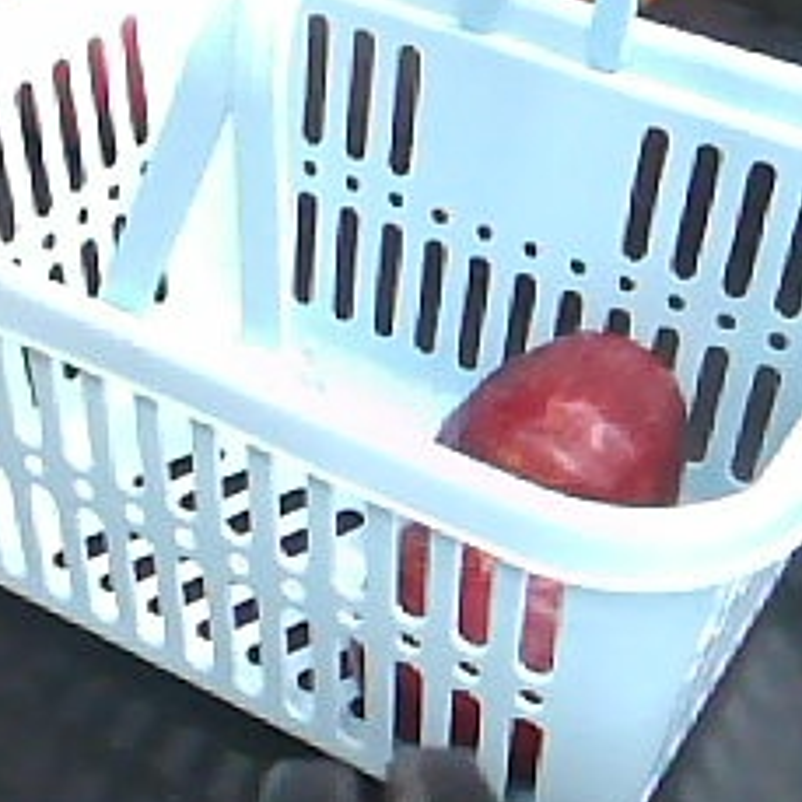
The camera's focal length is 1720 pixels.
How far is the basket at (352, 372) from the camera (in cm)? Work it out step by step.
Actual size ≈ 26.0 cm
Edges: (33, 600), (786, 64)
Size in the image = √((786 − 33)² + (600 − 64)²) = 924 px
Distance from the camera = focal length × actual size / size in the image = 1720 × 26.0 / 924 = 48.4 cm
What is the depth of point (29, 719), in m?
0.493
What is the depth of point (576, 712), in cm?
41.6
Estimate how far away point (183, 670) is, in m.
0.488
